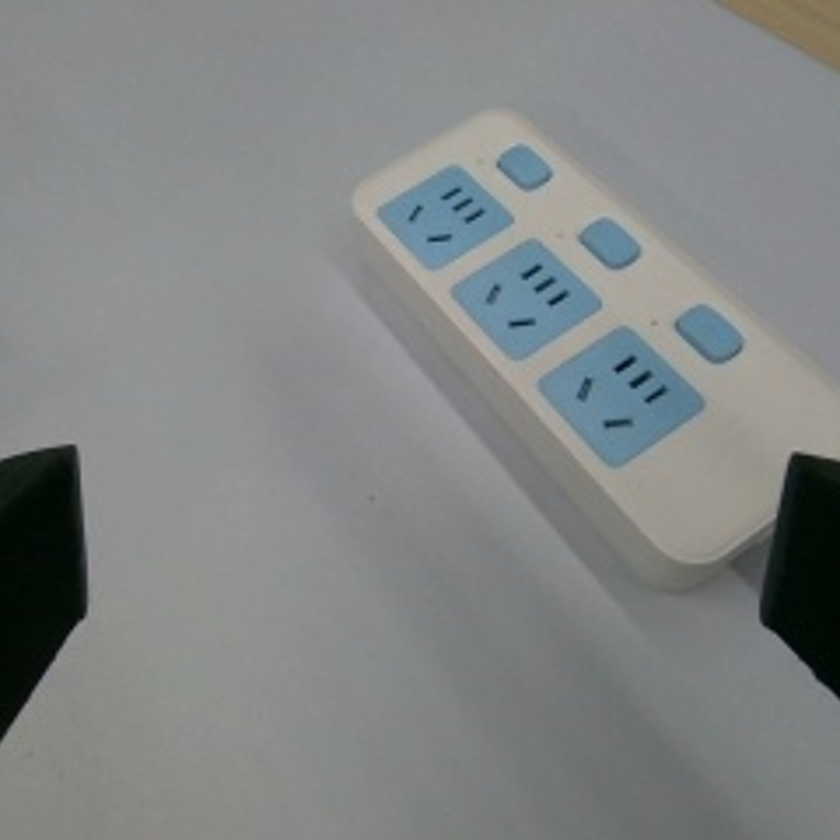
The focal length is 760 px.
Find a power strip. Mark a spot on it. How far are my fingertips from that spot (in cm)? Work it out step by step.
Where the fingertips would meet: at (405, 464), depth ≈ 11.2 cm
Power strip: at (652, 393), depth ≈ 21.2 cm
Forward = object depth - fingertip depth = 21.2 - 11.2 = 10.0 cm
Right of the fingertips ≈ 7.7 cm
Down from the fingertips ≈ -1.4 cm
Distance = √(forward² + right² + down²) = √(10.0² + 7.7² + (-1.4)²) = 12.7 cm
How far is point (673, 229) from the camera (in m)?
0.27
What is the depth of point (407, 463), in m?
0.25
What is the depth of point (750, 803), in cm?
18.9
